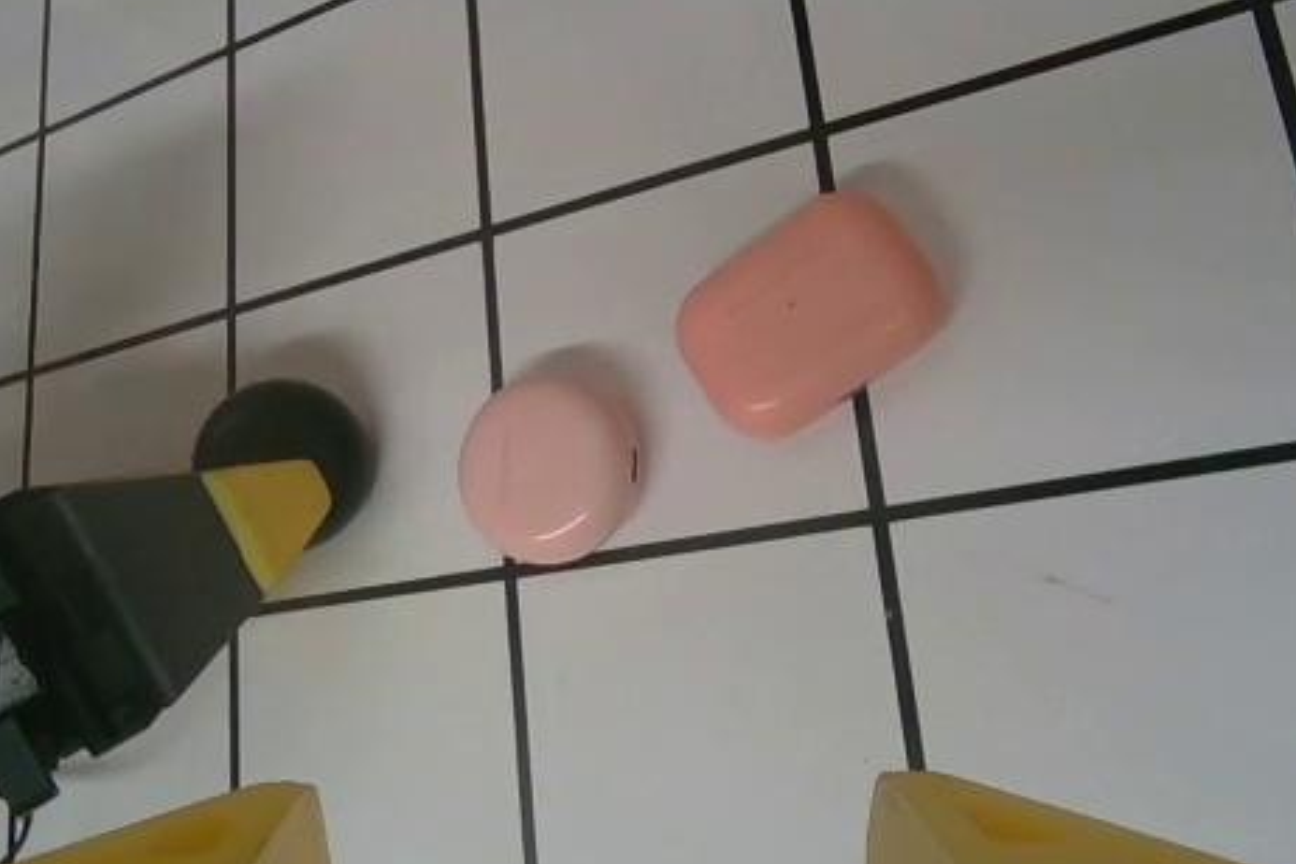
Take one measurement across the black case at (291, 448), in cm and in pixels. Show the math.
True span ≈ 5.0 cm
Edges: (223, 403), (365, 498)
Span in the image = √((365 - 223)² + (498 - 403)²) = 171 px
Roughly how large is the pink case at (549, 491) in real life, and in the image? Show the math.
True span ≈ 5.0 cm
Edges: (549, 371), (549, 565)
Span in the image = 565 - 371 = 194 px
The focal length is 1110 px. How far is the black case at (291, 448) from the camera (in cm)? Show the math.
Distance = focal length × true span / span in the image = 1110 × 5.0 / 171 = 32.5 cm
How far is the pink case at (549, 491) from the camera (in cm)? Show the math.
Distance = focal length × true span / span in the image = 1110 × 5.0 / 194 = 28.6 cm
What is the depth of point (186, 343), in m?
0.38
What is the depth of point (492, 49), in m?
0.34
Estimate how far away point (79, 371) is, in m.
0.40
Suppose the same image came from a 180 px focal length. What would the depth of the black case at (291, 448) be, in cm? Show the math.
Distance = focal length × true span / span in the image = 180 × 5.0 / 171 = 5.3 cm
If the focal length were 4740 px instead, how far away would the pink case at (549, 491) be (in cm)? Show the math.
Distance = focal length × true span / span in the image = 4740 × 5.0 / 194 = 122.2 cm
